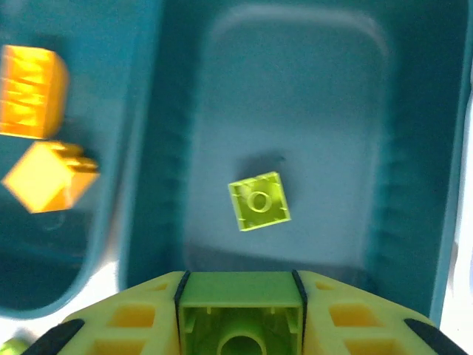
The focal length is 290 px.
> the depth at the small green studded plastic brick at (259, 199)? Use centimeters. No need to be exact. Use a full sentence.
Looking through the camera, the small green studded plastic brick at (259, 199) is about 19 centimeters away.
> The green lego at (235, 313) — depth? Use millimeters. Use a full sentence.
The camera sees the green lego at (235, 313) at a depth of 76 millimeters.
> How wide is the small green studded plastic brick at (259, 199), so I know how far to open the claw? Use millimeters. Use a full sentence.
The width of the small green studded plastic brick at (259, 199) is 33 millimeters.
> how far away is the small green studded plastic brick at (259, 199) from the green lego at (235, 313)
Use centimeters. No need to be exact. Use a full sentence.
The distance from the green lego at (235, 313) to the small green studded plastic brick at (259, 199) is 12 centimeters.
